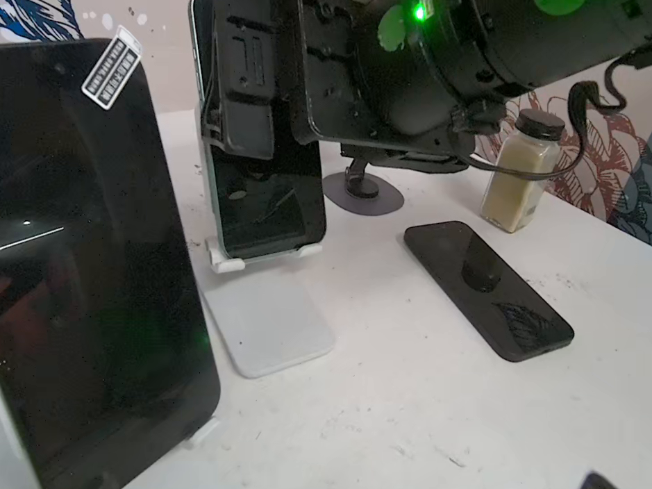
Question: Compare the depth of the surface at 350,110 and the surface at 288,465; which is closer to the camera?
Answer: surface at 350,110

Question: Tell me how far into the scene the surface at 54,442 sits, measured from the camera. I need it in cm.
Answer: 16.2

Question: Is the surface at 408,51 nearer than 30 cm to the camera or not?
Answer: yes

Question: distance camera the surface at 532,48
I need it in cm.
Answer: 13.8

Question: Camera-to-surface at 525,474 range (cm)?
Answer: 25.5

